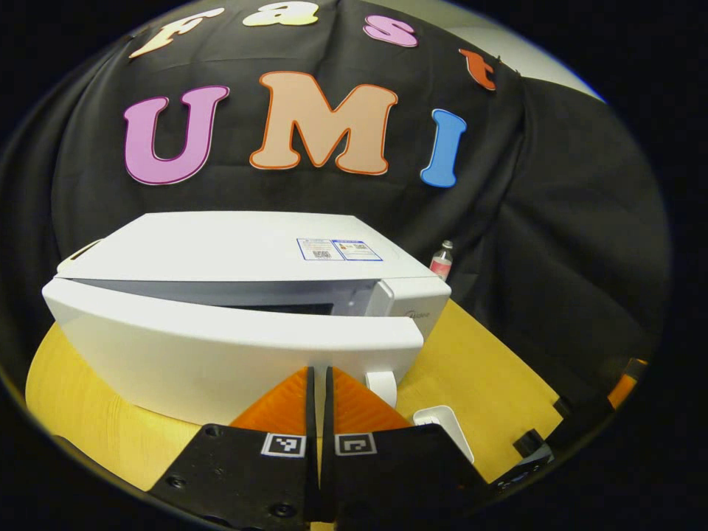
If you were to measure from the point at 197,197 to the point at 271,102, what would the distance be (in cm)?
31.8

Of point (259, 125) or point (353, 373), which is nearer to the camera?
point (353, 373)

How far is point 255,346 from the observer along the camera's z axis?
0.112 m

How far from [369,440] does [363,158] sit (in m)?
0.611

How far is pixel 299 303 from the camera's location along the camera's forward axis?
19.2 centimetres

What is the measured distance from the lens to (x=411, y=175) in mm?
607

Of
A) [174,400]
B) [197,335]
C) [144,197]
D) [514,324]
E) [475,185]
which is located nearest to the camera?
[197,335]

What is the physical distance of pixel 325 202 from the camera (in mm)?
570

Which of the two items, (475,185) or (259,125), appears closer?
(259,125)

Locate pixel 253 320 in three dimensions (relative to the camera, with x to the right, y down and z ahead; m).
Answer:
(-0.057, 0.036, 0.122)

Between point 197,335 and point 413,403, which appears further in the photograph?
point 413,403

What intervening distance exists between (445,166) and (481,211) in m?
0.236

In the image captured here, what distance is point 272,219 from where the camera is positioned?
32.0 cm

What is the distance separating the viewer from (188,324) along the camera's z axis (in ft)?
0.338

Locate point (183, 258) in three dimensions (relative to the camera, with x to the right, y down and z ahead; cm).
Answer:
(-15.2, -0.8, 17.1)

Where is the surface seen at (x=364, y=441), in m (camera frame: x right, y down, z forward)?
(0.007, 0.071, 0.062)

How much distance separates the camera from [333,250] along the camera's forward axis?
24.8 centimetres

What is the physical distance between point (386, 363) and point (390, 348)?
0.017 m

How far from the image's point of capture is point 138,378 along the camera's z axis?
111 millimetres

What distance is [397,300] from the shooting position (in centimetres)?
19.4

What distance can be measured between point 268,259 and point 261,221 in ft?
0.427

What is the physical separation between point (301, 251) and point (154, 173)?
535 mm

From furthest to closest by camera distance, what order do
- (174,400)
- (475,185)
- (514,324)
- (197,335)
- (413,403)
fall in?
(514,324) → (475,185) → (413,403) → (174,400) → (197,335)
